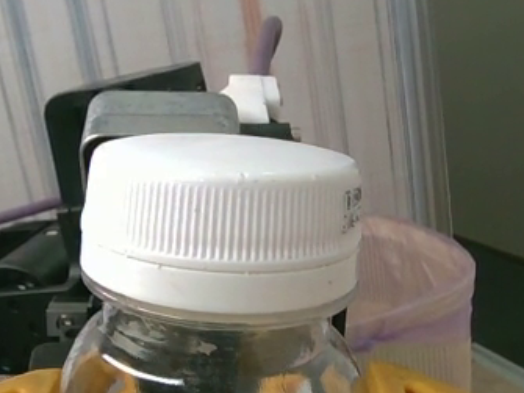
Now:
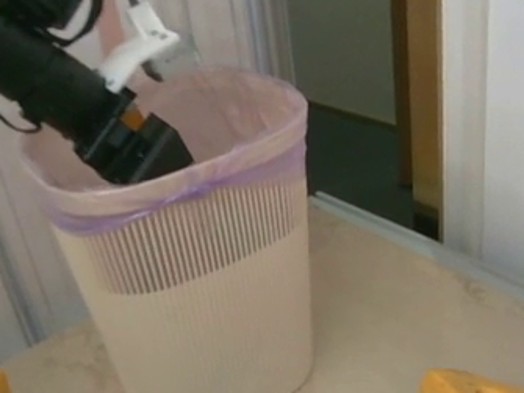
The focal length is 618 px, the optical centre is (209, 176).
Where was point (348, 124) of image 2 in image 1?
[500, 264]
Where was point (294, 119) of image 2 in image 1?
[462, 280]
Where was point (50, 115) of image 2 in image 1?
moved
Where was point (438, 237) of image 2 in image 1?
out of view
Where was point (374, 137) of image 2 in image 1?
out of view
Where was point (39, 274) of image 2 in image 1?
out of view
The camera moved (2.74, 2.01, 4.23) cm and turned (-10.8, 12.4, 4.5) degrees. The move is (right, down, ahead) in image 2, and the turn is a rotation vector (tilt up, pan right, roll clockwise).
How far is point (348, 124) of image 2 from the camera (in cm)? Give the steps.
Same point in image 1: (500, 264)
Lens distortion: small
Without the rotation = (500, 264) rotated by (10.8, -12.4, -4.5) degrees = (349, 128)
Parallax in y = 128 - 124 = 4 px, too small to triangulate
Depth by eye ≈ 324.5 cm
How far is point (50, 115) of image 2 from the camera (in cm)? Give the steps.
Same point in image 1: it moved, so can't triangulate
Depth by eye ≈ 46.5 cm
